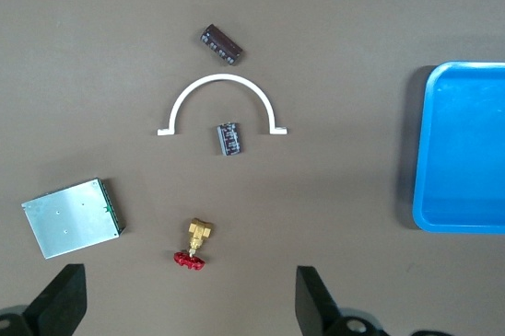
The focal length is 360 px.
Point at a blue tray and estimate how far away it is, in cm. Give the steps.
Location: (460, 156)
Edges: (458, 62), (458, 233)
Size in pixels = 233 - 62 = 171 px
Real size ≈ 26.3 cm
Depth = focal length · real size / size in pixels = 360 · 26.3 / 171 = 55.4 cm
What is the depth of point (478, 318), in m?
0.610
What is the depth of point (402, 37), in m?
0.543
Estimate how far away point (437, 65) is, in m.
0.549
